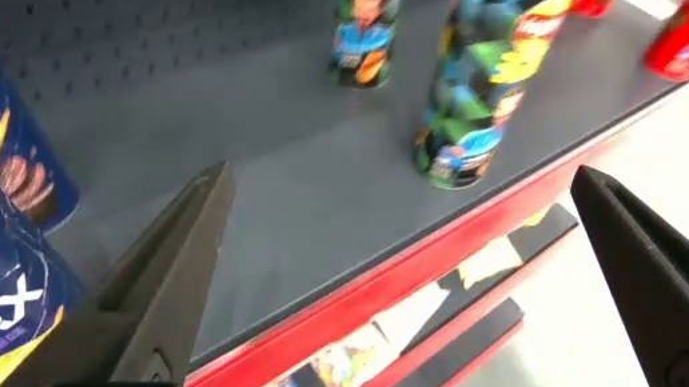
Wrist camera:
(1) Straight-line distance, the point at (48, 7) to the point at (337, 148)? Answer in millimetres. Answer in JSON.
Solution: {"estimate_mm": 257}
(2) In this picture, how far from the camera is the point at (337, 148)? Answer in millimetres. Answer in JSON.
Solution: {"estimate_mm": 401}
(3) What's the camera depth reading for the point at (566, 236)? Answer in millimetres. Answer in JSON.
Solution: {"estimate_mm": 895}
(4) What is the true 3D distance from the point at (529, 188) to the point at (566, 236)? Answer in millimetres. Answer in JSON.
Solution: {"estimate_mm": 585}
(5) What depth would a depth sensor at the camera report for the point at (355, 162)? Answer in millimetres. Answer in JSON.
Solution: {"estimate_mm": 390}
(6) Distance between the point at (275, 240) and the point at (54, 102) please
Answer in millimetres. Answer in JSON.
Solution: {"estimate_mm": 254}
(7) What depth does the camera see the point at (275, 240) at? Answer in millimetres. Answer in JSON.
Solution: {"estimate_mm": 329}
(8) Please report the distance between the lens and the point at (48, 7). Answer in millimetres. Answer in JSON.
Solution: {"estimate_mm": 365}
